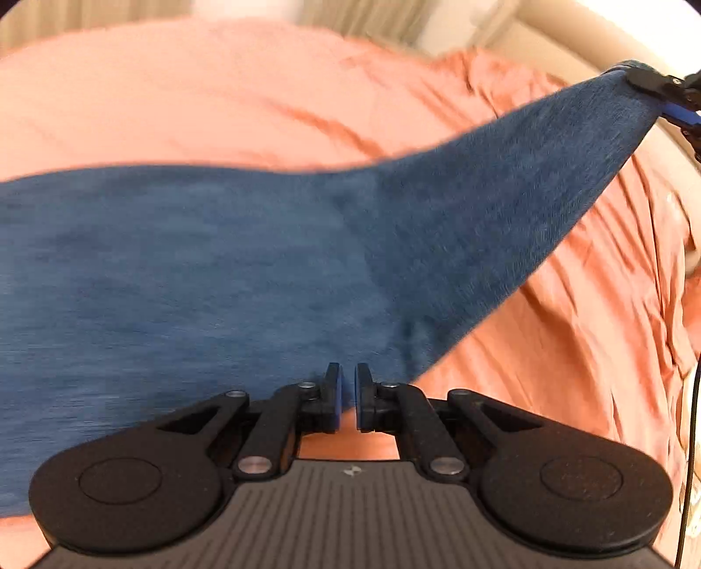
Prompt: Please compute the straight-line distance between the jeans seen at (x=219, y=272) and point (x=74, y=253). I need it in inches. No need to be exact. Leave out the unit.
Response: 5

Prompt: Please report the distance between the lens and the jeans seen at (x=219, y=272). I need it in inches. No need to be exact. Leave out the unit.
Response: 8

Prompt: Determine the distance from point (x=571, y=336) to point (x=228, y=116). I need it in inches. No need to be exact. Leave out the unit.
Response: 17

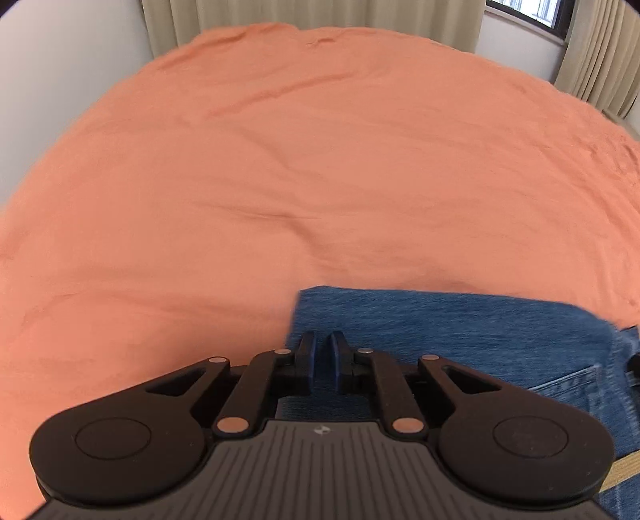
Prompt: Please compute the straight-line distance between the pants seen at (x=459, y=332) and point (x=155, y=89). I need it in inches. No need to be exact. Leave out the unit.
Response: 19

Prompt: Please report the distance between the lens and the pants seen at (x=459, y=332). I need it in inches. No need to be exact. Leave out the unit.
Response: 6

Prompt: Determine the distance from point (x=280, y=294) to point (x=105, y=246). I need it in inches. No need to be exact. Leave out the unit.
Response: 6

